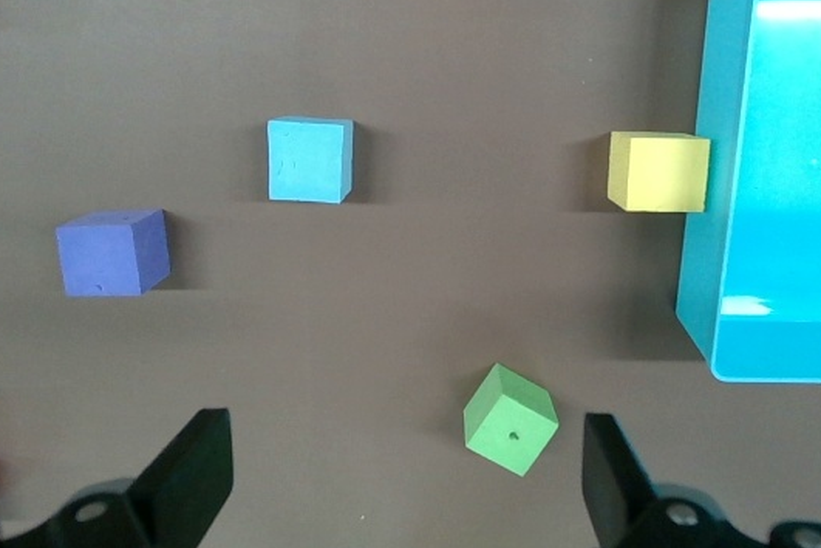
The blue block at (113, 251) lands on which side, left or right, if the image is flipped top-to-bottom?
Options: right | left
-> left
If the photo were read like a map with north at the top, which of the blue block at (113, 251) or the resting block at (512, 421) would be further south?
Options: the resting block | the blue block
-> the resting block
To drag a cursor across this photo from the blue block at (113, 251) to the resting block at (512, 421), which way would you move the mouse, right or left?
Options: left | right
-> right
